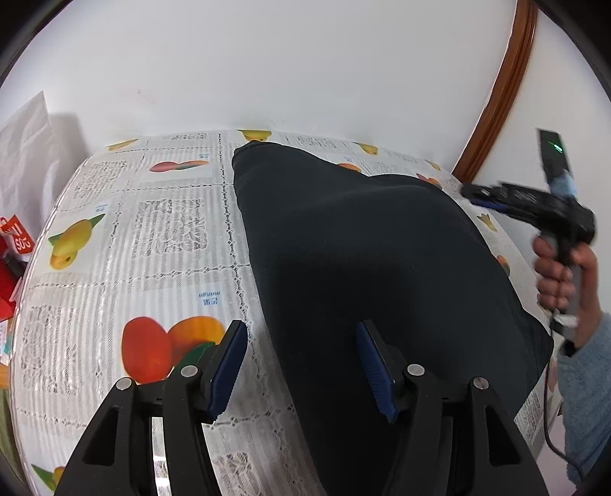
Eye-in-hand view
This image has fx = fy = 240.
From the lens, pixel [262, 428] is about 4.9 inches away.
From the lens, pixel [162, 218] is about 8.4 inches away.
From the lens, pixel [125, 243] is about 7.2 inches away.
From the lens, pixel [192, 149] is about 12.1 inches away.
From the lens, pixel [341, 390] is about 4.2 inches away.
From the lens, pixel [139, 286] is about 6.4 inches away.
